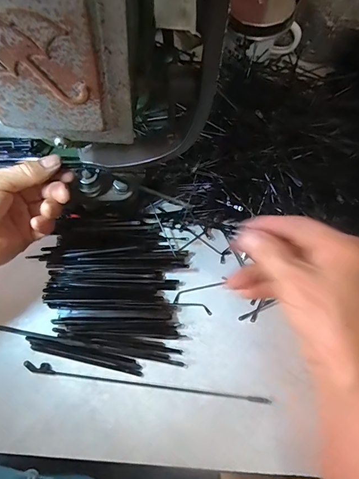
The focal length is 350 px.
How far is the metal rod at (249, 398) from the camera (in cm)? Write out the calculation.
Opposite edges: (23, 365), (268, 398)
True span: about 20.9 cm
Span in the image = sqrt((268 - 23)^2 + (398 - 365)^2) = 247 px
Depth = focal length * true span / span in the image = 350 * 20.9 / 247 = 29.6 cm
